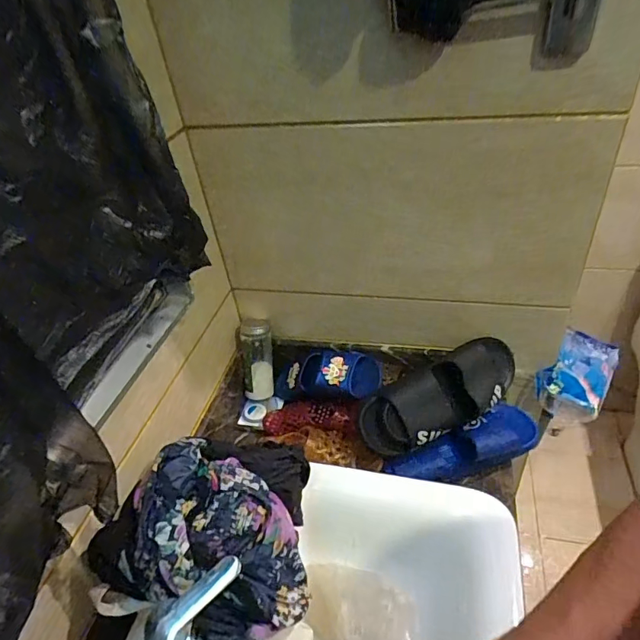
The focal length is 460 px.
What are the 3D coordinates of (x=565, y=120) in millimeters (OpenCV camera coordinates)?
(330, -267, 621)

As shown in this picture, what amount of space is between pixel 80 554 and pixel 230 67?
2.175ft

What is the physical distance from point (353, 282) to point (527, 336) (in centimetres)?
32.4

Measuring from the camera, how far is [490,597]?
1.899 ft

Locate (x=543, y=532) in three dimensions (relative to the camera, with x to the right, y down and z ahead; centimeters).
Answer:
(65.9, 62.6, 136.4)

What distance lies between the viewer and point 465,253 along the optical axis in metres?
0.759

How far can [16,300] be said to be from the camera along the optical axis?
42.4 centimetres

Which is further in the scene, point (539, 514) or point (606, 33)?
point (539, 514)

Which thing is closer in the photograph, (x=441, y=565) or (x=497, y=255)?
(x=441, y=565)

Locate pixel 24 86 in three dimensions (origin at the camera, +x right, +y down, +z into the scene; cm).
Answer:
(-27.1, -21.4, 42.4)

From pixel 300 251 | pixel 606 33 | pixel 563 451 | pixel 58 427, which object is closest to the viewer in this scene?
pixel 58 427

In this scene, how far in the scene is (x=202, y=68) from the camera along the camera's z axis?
688 millimetres

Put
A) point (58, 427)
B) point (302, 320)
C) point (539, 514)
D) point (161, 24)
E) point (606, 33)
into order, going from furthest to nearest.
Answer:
point (539, 514) → point (302, 320) → point (161, 24) → point (606, 33) → point (58, 427)

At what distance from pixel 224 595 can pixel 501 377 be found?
0.533 m

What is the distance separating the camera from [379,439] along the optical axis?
0.743m

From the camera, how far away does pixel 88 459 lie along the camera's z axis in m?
0.459

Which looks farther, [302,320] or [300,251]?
[302,320]

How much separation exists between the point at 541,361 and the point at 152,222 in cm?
70.3

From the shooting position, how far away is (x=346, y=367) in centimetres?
80.5

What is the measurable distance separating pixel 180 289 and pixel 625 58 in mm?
673

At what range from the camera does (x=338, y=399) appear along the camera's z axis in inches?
33.83

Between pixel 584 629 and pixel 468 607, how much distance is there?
0.982 feet

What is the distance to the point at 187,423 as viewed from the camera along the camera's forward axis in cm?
76.5
